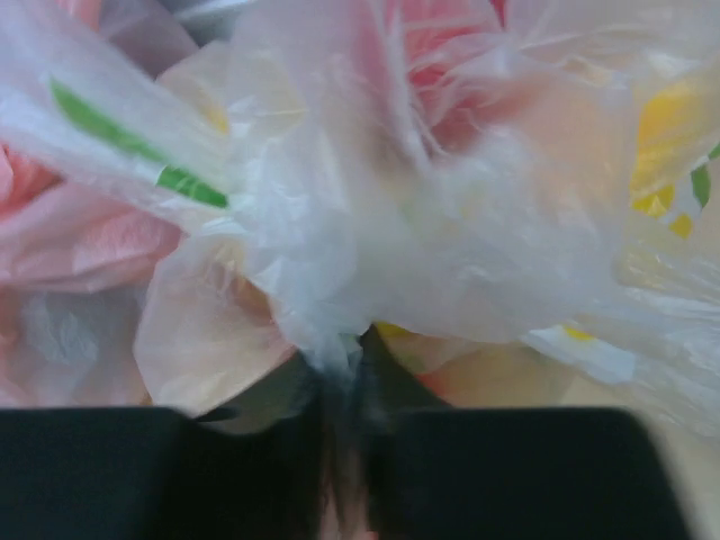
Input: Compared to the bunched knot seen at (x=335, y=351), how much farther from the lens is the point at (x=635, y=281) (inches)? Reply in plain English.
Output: 2.5in more distance.
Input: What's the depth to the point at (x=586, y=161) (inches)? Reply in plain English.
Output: 6.6in.
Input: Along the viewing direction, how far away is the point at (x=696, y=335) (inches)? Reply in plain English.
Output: About 6.9in from the camera.
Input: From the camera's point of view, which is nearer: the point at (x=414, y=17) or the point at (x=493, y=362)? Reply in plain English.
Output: The nearer one is the point at (x=414, y=17).
